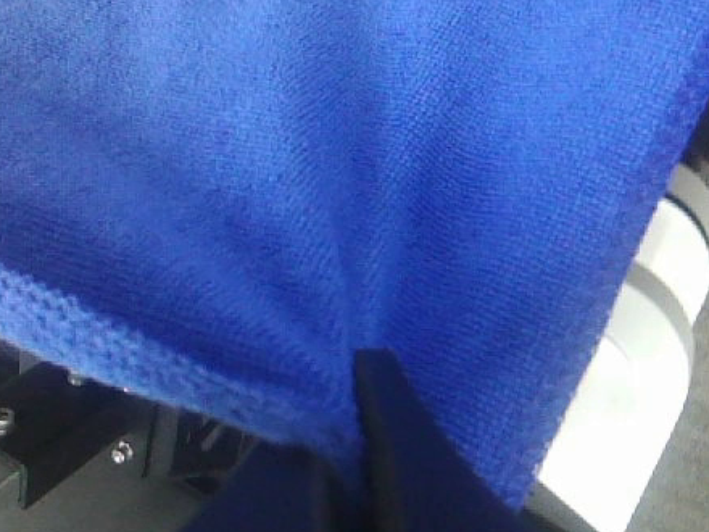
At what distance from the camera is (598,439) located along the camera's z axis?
50.8 centimetres

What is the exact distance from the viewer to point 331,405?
0.101 metres

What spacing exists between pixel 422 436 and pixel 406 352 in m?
0.038

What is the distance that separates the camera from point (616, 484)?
1.676 feet

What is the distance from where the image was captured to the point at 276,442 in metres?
0.091

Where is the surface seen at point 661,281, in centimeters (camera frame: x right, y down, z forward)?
(18.6, 0.9, 49.7)

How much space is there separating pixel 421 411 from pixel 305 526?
1.06 inches

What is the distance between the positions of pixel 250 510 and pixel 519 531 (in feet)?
0.082

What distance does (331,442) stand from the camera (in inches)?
3.67

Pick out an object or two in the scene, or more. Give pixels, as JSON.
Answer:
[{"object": "towel", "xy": [279, 89]}]

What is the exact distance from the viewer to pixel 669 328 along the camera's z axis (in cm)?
48.3

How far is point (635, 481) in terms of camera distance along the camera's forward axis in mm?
500

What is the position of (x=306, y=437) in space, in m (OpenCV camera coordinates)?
(-0.005, 0.019, 0.092)

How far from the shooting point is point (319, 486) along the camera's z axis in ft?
0.272

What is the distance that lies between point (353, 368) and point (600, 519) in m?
0.464
